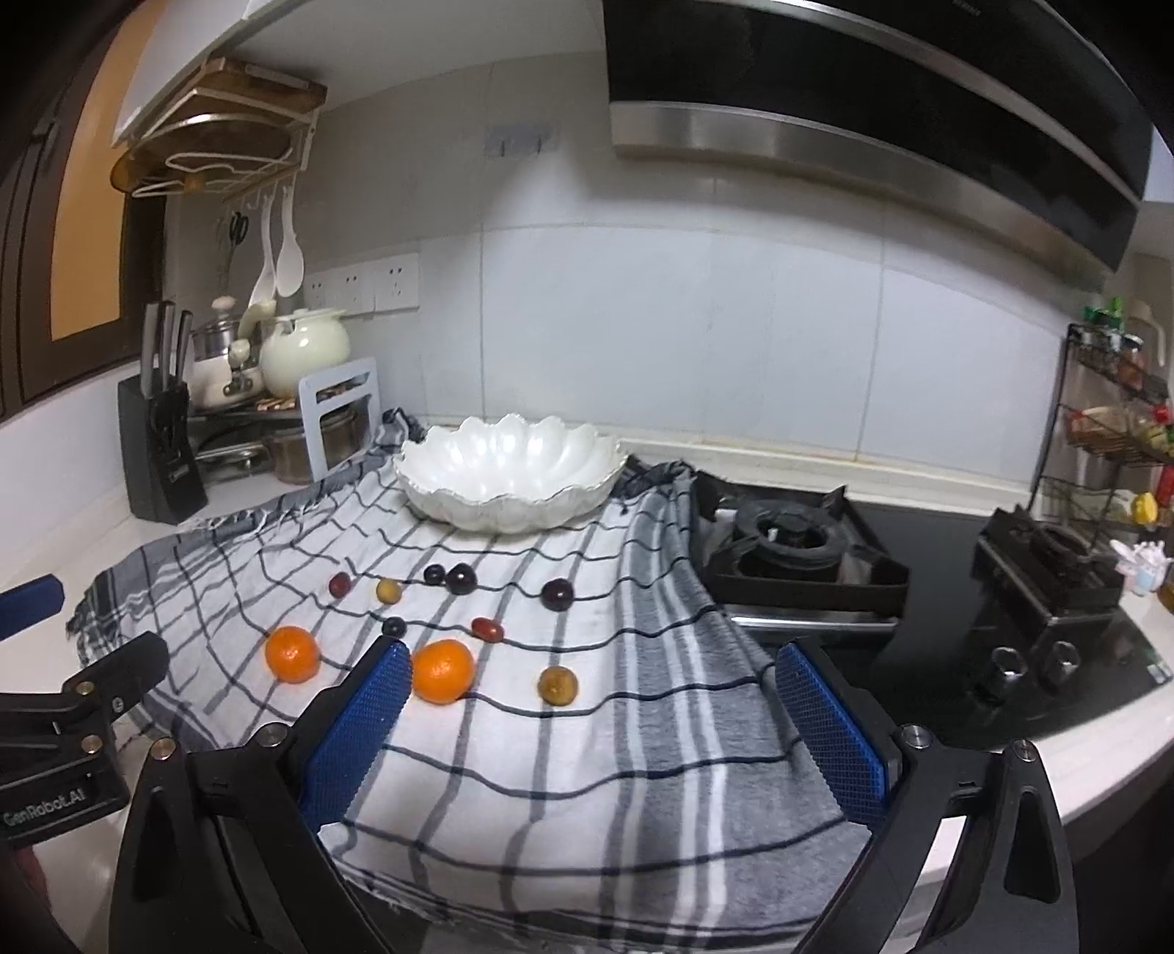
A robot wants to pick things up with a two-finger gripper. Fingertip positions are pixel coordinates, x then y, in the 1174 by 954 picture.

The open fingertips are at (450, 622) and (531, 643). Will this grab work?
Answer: Yes

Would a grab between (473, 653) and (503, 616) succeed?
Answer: Yes

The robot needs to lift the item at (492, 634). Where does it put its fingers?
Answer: [[467, 652], [506, 615]]

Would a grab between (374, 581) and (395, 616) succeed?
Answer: Yes

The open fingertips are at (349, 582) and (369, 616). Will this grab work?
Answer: No

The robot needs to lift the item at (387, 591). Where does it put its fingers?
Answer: [[371, 596], [408, 595]]

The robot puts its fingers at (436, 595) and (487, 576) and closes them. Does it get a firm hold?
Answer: Yes

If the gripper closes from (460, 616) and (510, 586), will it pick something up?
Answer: No

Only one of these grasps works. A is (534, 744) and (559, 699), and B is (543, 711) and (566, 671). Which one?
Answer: B

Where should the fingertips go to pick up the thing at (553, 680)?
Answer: [[535, 673], [587, 707]]

